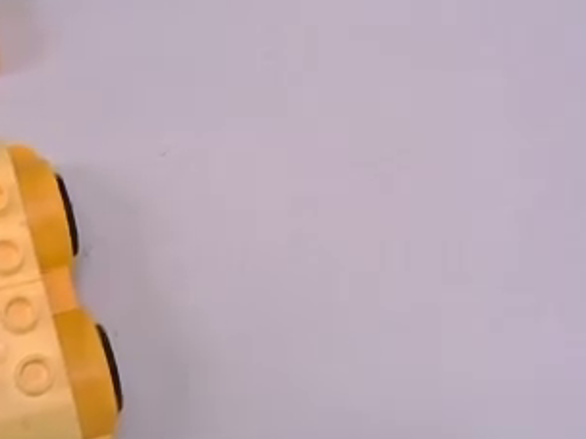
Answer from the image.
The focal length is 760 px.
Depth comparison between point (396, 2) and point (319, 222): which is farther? Point (396, 2).
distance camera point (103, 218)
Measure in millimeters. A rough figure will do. 245 millimetres.
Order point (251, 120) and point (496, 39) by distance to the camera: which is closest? Point (251, 120).
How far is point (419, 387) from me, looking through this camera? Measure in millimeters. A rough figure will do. 263 millimetres.
